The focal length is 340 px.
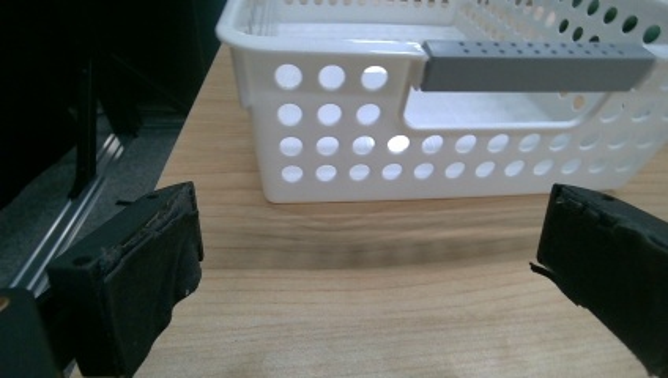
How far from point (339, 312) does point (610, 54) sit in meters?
0.129

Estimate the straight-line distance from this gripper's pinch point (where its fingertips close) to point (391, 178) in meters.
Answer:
0.051

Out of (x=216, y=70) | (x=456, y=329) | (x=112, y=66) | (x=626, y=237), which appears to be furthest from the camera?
(x=112, y=66)

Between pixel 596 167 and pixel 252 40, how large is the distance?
0.565 ft

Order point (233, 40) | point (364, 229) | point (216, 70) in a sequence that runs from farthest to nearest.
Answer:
point (216, 70)
point (364, 229)
point (233, 40)

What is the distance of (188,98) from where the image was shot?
130.0 cm

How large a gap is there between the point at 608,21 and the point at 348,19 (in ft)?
0.760

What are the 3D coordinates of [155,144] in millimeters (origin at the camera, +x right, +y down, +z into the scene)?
(-696, -176, 1324)

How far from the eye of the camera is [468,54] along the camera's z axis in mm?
107

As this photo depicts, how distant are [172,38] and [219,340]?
1.276m

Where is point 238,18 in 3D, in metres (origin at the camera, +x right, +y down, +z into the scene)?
(-0.036, -0.064, 0.126)

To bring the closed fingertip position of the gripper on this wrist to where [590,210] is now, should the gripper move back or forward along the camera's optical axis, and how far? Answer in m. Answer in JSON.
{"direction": "back", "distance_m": 0.037}

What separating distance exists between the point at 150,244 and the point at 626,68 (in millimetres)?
151

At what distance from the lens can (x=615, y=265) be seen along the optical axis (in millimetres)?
70

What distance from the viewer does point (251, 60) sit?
0.358 ft

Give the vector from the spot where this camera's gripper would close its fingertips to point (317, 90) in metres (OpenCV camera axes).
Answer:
(-0.016, -0.037, 0.009)

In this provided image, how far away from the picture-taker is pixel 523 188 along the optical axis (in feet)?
0.574

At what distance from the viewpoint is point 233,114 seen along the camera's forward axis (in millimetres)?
225

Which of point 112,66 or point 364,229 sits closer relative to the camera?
point 364,229

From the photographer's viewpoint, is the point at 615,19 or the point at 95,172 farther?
the point at 95,172

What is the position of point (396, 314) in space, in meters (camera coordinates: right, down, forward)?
(0.024, 0.048, 0.130)

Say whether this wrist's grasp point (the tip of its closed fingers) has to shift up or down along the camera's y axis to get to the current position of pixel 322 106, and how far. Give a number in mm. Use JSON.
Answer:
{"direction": "up", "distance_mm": 33}

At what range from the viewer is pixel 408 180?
161mm

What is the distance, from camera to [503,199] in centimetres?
17.8

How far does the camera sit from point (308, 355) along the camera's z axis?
0.386ft

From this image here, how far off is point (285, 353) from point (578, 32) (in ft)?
0.812

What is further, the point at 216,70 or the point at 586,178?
the point at 216,70
